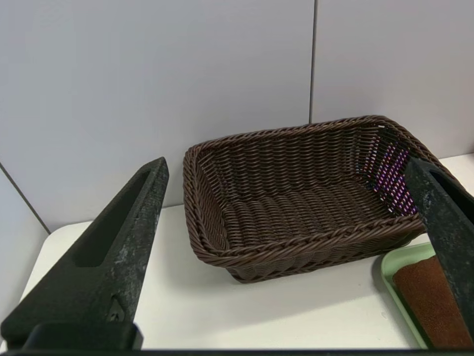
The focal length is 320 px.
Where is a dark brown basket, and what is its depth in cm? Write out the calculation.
Position in the image: (299, 206)
Endpoints: (303, 126), (330, 265)
Size in the image = √((330 − 303)² + (265 − 126)²) = 142 px
Real size ≈ 18.8 cm
Distance from the camera = focal length × real size / size in the image = 320 × 18.8 / 142 = 42.4 cm
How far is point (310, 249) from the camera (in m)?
0.305
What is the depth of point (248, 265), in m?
0.300
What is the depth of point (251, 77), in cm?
39.3
